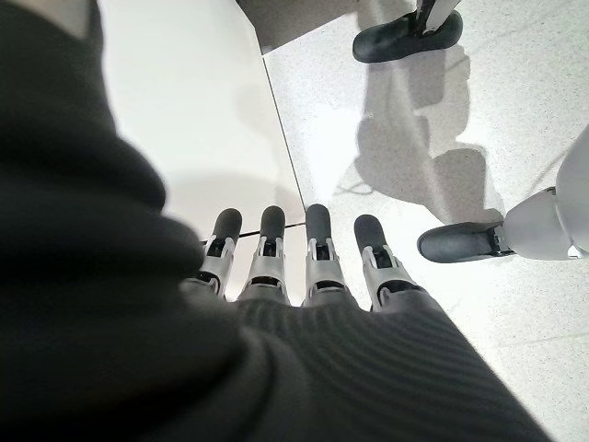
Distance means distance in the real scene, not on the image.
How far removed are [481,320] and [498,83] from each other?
38.9cm

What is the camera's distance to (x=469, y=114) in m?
0.448

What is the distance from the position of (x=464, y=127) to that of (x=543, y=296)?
29.6 cm

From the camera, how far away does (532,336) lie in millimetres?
420

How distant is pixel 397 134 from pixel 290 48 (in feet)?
0.900

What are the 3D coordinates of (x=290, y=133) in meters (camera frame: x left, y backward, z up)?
(-0.039, -0.541, 0.178)

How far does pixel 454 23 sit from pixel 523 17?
0.123 meters

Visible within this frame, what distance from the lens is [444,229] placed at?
45.0 cm

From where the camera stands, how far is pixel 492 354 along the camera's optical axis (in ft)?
1.443

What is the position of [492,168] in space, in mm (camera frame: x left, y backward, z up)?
(-359, -437, 88)

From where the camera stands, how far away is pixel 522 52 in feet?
1.395

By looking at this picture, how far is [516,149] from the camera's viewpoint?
426 millimetres

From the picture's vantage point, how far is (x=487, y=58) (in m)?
0.441

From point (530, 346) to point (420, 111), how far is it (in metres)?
0.422

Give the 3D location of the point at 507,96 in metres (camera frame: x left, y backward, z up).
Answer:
(-0.382, -0.431, 0.205)

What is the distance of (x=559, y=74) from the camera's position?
40.8 cm

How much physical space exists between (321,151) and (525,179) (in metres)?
0.326

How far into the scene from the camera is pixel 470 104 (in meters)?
0.448
